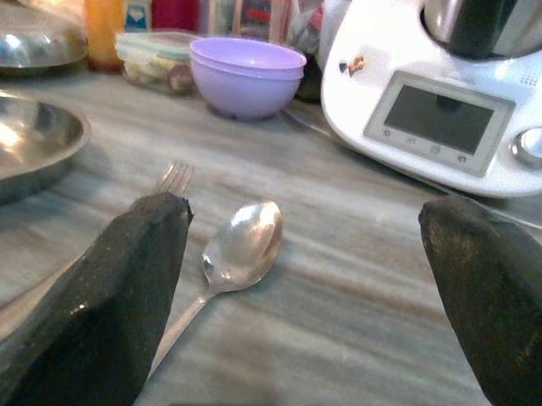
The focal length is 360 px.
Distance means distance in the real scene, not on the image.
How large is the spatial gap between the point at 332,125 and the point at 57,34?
1.191 feet

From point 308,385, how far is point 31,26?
508 mm

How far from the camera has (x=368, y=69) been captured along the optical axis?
0.397 m

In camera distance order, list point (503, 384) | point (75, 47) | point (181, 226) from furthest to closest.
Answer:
point (75, 47) > point (181, 226) > point (503, 384)

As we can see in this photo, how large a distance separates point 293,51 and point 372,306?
0.366 m

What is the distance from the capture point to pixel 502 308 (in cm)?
6.7

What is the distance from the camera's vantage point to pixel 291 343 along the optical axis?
183 mm

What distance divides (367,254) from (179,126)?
25.6cm

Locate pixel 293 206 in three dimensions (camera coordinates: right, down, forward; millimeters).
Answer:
(18, 3, 296)

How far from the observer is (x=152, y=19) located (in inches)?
25.86

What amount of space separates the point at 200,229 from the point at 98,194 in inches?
3.23

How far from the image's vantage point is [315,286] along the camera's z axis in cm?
22.2

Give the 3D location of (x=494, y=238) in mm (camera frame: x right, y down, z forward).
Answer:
(46, 7, 72)

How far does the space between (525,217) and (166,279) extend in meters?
0.386

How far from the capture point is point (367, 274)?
9.45 inches

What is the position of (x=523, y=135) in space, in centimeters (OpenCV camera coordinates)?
(23.2, -6.2, 32.4)

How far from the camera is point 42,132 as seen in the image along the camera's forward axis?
0.288 m

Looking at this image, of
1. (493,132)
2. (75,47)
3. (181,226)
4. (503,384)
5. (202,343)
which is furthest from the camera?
(75,47)

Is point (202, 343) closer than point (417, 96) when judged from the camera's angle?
Yes

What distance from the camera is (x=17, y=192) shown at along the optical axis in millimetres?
224

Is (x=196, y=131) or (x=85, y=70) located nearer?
(x=196, y=131)

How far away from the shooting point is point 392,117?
37.4 cm
